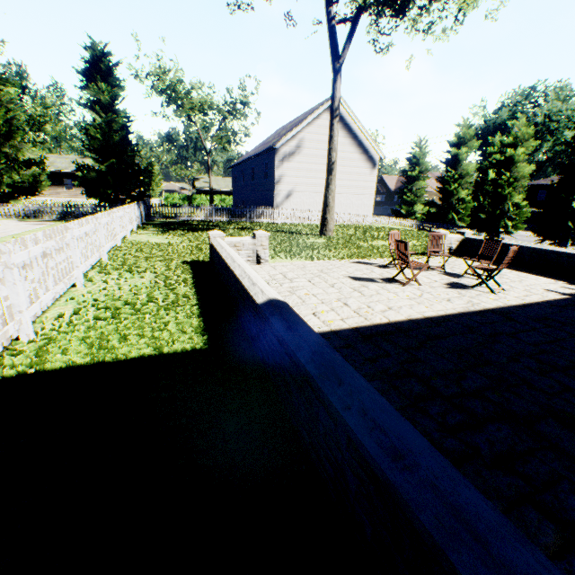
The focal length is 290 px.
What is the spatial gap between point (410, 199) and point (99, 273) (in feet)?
116

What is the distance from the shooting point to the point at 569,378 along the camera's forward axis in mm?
3602

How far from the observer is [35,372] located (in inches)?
129

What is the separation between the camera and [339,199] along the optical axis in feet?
87.9

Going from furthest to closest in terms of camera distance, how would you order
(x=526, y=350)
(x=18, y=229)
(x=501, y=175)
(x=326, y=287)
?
(x=501, y=175)
(x=18, y=229)
(x=326, y=287)
(x=526, y=350)

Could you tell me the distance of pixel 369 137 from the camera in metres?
25.5

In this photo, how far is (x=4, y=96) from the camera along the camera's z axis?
19.2 metres

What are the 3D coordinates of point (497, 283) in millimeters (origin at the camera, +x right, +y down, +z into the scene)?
(5324, -103, 7297)

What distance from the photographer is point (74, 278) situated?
19.9 feet

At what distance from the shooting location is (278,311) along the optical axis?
3189mm

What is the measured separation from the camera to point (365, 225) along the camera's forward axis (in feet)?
84.4

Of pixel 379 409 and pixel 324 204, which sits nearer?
pixel 379 409

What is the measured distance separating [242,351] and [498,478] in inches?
115

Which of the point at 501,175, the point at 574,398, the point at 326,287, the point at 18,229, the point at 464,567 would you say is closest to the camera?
the point at 464,567

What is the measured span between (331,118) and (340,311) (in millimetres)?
13292

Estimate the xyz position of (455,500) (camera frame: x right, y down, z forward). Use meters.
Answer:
(0.71, 0.90, 1.21)

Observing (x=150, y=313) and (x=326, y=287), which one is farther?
(x=326, y=287)

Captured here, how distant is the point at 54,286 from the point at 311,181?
2308 centimetres

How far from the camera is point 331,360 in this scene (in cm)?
222

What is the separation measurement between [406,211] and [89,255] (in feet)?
117

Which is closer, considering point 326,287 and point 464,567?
point 464,567

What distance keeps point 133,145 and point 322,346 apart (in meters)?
27.4

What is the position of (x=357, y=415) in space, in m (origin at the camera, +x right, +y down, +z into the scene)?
(0.42, 0.77, 1.73)
